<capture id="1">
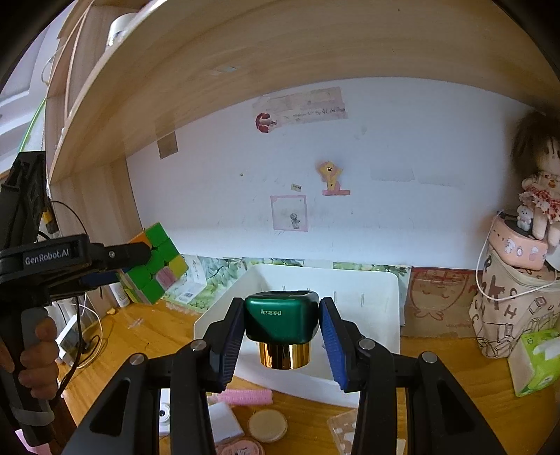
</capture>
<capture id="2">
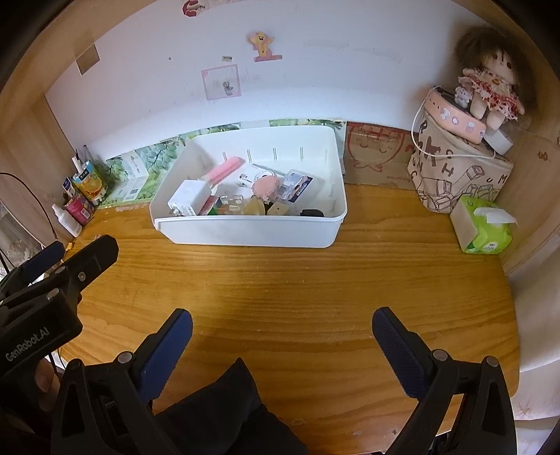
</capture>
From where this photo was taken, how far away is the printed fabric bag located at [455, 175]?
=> around 27.2 cm
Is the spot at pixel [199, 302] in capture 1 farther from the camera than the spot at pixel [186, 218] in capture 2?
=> yes
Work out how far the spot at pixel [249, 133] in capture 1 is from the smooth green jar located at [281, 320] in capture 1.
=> around 37.5 cm
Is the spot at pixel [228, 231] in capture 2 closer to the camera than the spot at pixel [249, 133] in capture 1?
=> yes
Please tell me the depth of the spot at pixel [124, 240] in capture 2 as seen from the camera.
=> around 39.2 cm
